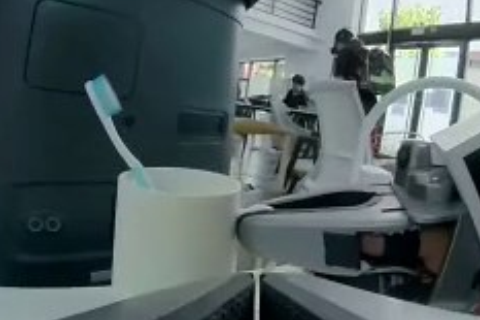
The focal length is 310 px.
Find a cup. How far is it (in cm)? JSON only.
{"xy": [176, 228], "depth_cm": 16.8}
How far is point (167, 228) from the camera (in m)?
0.17
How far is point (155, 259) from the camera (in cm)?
17.0
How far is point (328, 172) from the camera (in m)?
1.33
